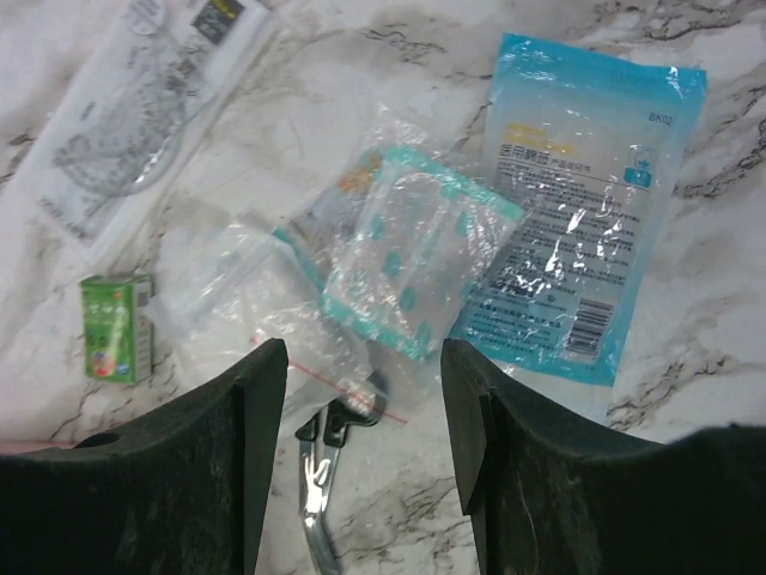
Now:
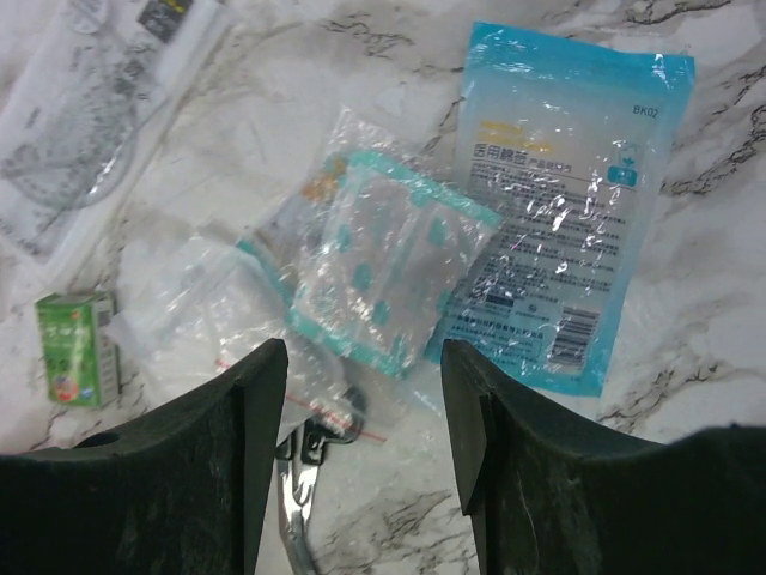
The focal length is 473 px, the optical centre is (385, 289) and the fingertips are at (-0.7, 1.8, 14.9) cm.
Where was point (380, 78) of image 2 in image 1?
[413, 82]
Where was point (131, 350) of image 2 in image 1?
[166, 330]
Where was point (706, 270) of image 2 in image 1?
[715, 268]
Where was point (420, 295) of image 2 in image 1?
[446, 283]
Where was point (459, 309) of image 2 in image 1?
[481, 298]
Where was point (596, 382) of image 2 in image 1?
[609, 372]
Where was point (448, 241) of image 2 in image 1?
[474, 232]
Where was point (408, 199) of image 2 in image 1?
[439, 192]
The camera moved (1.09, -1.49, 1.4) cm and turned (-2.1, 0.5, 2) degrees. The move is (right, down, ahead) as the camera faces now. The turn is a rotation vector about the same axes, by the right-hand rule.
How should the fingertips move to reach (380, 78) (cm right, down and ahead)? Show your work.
Same point in image 1: (413, 82)
Lens distortion: small
Corrected for the turn = (413, 82) rotated by (2.1, -0.5, -2) degrees = (402, 60)
Disparity in x = 402 − 380 = 22 px
Pixels from centre = 402 − 385 = 17 px
Depth = (focal length × move right − pixels from centre × move ahead) ÷ disparity = (473 × 1.09 − 17 × 1.4) ÷ 22 = (515.57 − 23.8) ÷ 22 = 491.77 ÷ 22 = 22.4 cm
Right of the camera = (x − centre x) × depth ÷ focal length = (380 − 385) × 22.4 ÷ 473 = -0.2 cm
Down from the camera = (y − centre y) × depth ÷ focal length = (78 − 289) × 22.4 ÷ 473 = -10.0 cm
From the fingertips = (right, down, depth) − fingertips = (-0.2, -10.0, 22.4) − (-0.7, 1.8, 14.9) = (0.5, -11.8, 7.5) cm
If I closed now, would that point be between the fingertips? no
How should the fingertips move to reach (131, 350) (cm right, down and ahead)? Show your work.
Same point in image 1: (166, 330)
Lens distortion: small
Corrected for the turn = (166, 330) rotated by (2.1, -0.5, -2) degrees = (163, 320)
Disparity in x = 163 − 131 = 32 px
Pixels from centre = 163 − 385 = -222 px
Depth = (focal length × move right − pixels from centre × move ahead) ÷ disparity = (473 × 1.09 − (-222) × 1.4) ÷ 32 = (515.57 − (-310.8)) ÷ 32 = 826.37 ÷ 32 = 25.8 cm
Right of the camera = (x − centre x) × depth ÷ focal length = (131 − 385) × 25.8 ÷ 473 = -13.9 cm
Down from the camera = (y − centre y) × depth ÷ focal length = (350 − 289) × 25.8 ÷ 473 = 3.3 cm
From the fingertips = (right, down, depth) − fingertips = (-13.9, 3.3, 25.8) − (-0.7, 1.8, 14.9) = (-13.2, 1.5, 10.9) cm
If I closed now, would that point be between the fingertips? no
